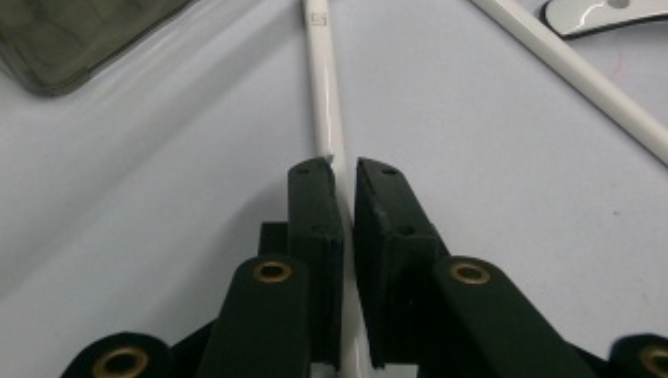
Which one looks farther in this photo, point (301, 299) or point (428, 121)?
point (428, 121)

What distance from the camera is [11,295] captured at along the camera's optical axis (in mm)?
99

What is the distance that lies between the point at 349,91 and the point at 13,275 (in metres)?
0.096

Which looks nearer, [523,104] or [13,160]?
[13,160]

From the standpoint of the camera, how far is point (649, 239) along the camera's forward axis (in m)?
0.127

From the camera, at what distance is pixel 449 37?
14.9cm

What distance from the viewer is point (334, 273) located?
75mm

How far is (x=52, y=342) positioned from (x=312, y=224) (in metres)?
0.066

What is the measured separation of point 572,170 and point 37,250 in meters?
0.139

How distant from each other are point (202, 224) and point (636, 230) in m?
0.112

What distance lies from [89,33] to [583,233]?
0.137 metres

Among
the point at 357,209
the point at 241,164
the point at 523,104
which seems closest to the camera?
the point at 357,209

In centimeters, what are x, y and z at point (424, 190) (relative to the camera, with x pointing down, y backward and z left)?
(0.0, -12.4, -2.3)

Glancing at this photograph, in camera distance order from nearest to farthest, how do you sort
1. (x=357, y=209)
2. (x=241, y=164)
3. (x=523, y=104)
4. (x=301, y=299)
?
(x=301, y=299) < (x=357, y=209) < (x=241, y=164) < (x=523, y=104)

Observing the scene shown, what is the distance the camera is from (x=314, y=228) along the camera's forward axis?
7.5 cm

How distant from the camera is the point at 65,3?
102 millimetres

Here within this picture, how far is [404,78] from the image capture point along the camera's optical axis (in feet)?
0.457

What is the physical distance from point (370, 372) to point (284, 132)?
6.5cm

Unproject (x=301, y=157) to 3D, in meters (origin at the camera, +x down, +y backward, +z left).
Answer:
(-0.008, -0.123, 0.009)

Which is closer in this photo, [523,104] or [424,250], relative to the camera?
[424,250]

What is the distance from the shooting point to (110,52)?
4.87 inches

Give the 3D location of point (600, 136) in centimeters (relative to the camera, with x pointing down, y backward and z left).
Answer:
(-1.5, -13.9, -7.7)

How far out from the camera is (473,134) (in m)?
0.134
